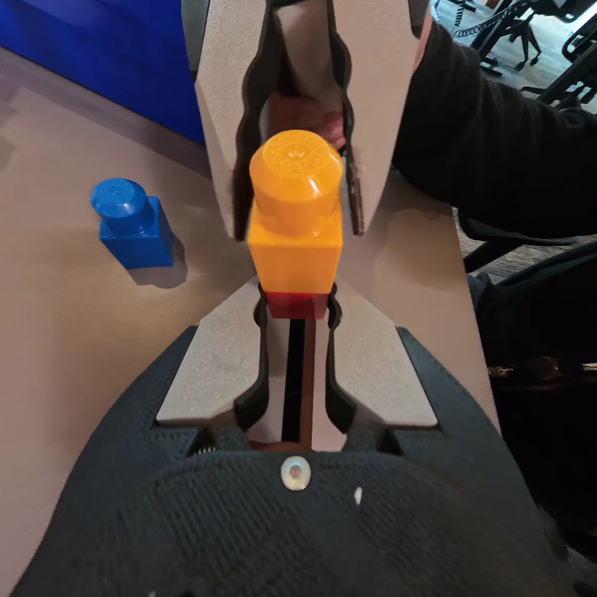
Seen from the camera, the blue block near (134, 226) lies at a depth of 5.7 inches.
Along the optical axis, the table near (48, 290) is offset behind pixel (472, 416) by 3.8 inches.
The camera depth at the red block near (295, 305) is 4.9 inches.
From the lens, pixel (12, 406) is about 5.4 inches away.
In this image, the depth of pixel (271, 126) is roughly 5.9 inches.
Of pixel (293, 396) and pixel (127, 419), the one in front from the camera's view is pixel (127, 419).
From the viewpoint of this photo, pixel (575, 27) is 115.9 inches away.
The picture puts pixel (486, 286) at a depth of 18.6 inches.
